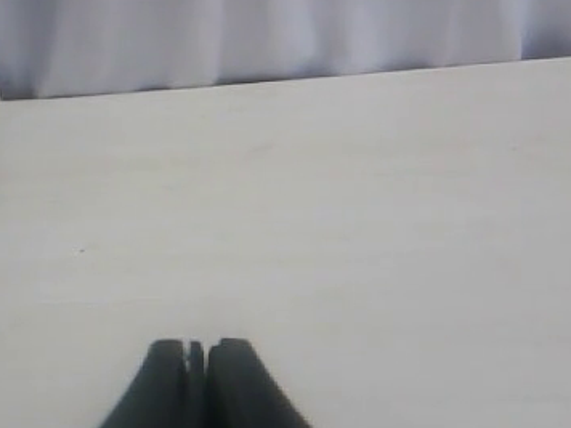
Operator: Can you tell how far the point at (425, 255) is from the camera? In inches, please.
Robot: 18.4 in.
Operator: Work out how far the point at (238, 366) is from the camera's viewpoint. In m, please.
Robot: It's about 0.106 m away.
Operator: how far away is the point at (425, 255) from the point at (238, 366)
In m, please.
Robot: approx 0.372 m
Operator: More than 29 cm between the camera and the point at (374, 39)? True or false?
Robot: true
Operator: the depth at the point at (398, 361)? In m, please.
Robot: That's 0.395 m.
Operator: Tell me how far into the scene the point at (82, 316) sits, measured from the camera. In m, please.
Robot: Around 0.432 m.
